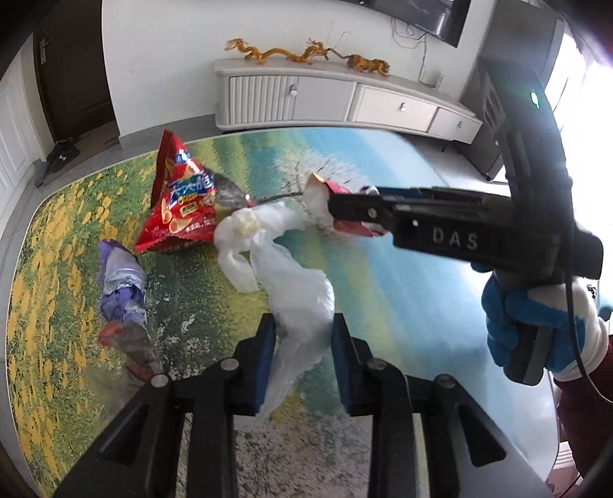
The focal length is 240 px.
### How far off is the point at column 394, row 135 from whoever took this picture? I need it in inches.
It's roughly 12.6 inches from the lens.

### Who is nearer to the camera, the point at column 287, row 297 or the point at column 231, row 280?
Looks like the point at column 287, row 297.

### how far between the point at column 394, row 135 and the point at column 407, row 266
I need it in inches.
Roughly 9.9 inches in a straight line.

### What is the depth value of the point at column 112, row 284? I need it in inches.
It's 4.2 inches away.

